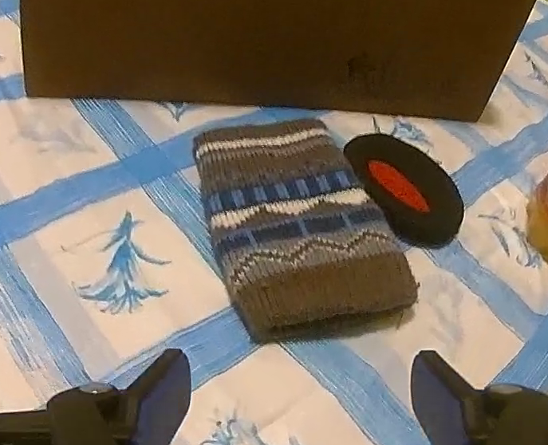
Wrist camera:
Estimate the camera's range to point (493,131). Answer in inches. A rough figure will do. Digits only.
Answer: 17
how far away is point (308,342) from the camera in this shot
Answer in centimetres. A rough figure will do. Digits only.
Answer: 28
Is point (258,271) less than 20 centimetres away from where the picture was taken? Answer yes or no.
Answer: no
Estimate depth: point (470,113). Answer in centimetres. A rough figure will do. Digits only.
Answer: 44
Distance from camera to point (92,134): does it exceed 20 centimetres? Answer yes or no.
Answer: yes
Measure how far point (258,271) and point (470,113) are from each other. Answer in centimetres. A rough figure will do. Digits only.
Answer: 24
